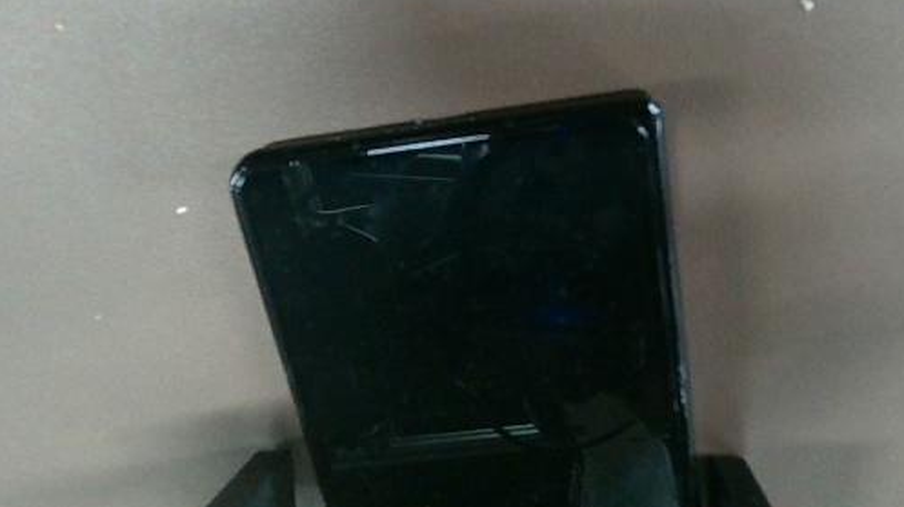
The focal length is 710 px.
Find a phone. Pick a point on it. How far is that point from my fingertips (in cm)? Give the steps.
Where the fingertips would meet: at (507, 473), depth ≈ 16.4 cm
Phone: at (466, 273), depth ≈ 11.4 cm
Ahead = object depth - fingertip depth = 11.4 - 16.4 = -5.0 cm
Right of the fingertips ≈ -0.3 cm
Down from the fingertips ≈ -5.1 cm
Total distance = sqrt(ahead^2 + right^2 + down^2) = sqrt((-5.0)^2 + (-0.3)^2 + (-5.1)^2) = 7.1 cm
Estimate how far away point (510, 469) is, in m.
0.125
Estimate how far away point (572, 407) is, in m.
0.121
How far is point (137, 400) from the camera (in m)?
0.140
